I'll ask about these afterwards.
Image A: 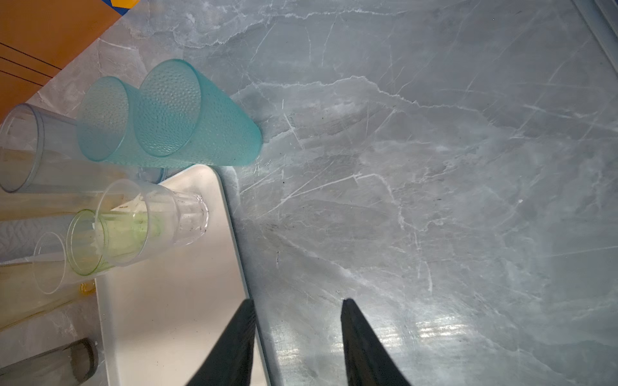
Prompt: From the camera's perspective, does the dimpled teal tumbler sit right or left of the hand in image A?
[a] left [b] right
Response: a

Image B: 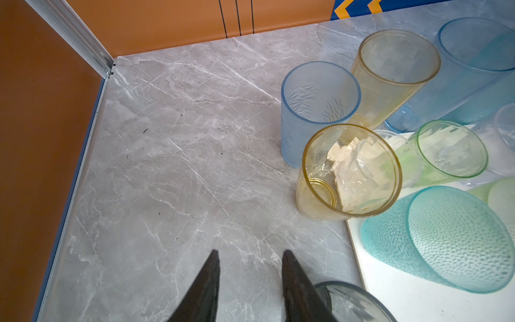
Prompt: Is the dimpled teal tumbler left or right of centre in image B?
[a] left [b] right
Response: b

